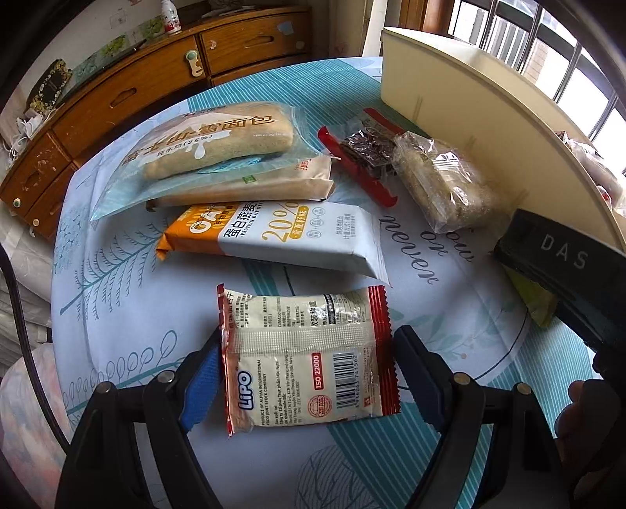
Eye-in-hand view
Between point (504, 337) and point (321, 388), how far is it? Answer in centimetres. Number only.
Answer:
12.2
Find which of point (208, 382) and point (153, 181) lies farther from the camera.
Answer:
point (153, 181)
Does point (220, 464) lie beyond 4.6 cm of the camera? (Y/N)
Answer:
Y.
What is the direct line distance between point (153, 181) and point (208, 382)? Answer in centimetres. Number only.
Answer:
11.2
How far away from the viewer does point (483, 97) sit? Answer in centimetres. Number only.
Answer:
10.6
